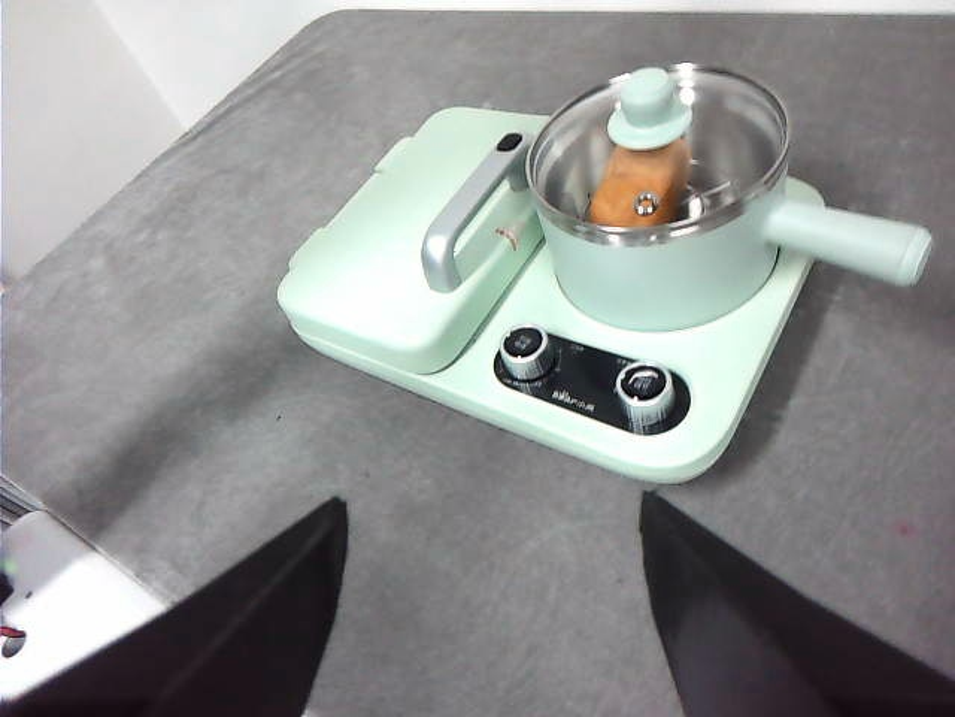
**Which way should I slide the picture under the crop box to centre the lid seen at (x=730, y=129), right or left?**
left

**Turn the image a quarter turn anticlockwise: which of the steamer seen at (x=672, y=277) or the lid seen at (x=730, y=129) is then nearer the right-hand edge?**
the steamer

